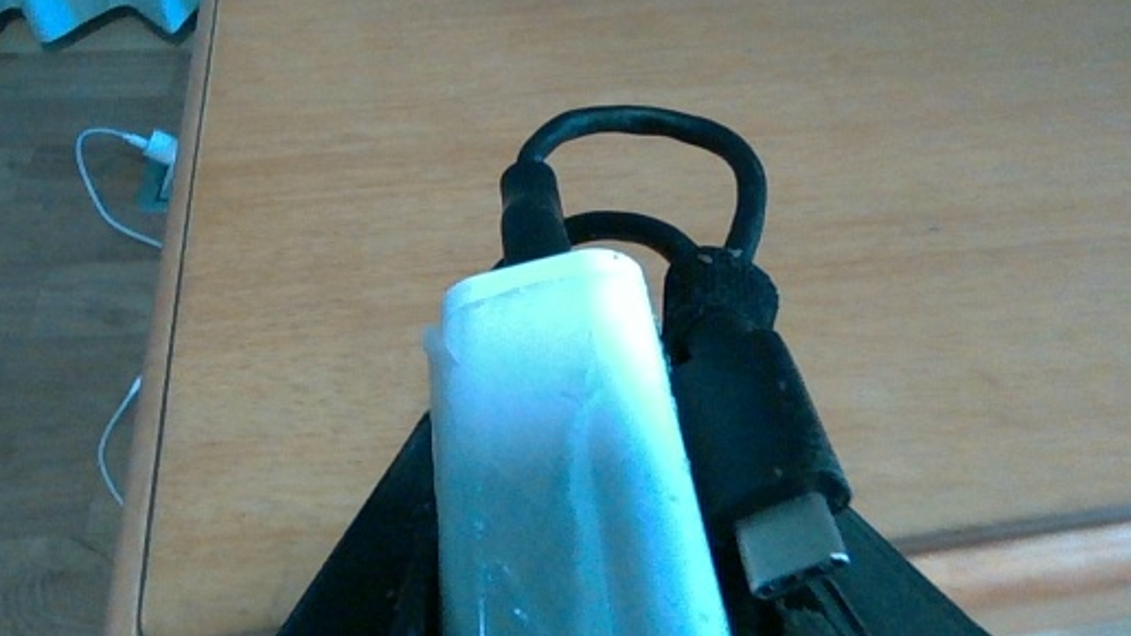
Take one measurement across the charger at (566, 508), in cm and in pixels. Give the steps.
Physical size: about 2.1 cm
Opposite edges: (439, 519), (694, 499)
Apparent size = sqrt((694 - 439)^2 + (519 - 499)^2) = 256 px
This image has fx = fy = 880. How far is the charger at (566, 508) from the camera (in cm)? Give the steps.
Distance = focal length * physical size / apparent size = 880 * 2.1 / 256 = 7.2 cm
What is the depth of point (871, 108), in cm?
29.5
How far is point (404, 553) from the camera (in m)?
0.075
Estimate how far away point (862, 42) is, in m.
0.328
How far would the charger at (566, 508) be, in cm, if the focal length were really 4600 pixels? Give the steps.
Distance = focal length * physical size / apparent size = 4600 * 2.1 / 256 = 37.7 cm
